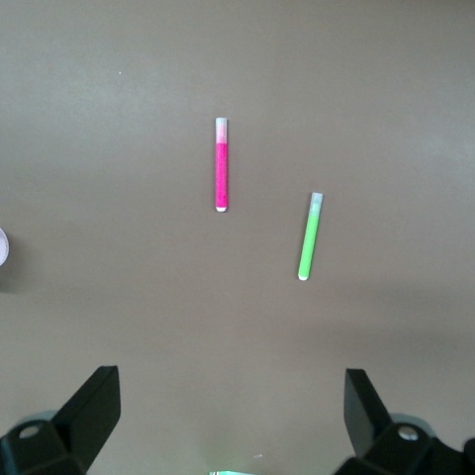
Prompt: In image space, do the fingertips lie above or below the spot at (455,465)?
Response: above

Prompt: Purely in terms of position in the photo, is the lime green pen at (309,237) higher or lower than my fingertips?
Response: higher

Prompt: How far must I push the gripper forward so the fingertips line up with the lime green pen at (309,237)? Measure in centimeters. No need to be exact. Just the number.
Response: 41

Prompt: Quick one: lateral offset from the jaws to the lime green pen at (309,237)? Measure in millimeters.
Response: 85 to the right

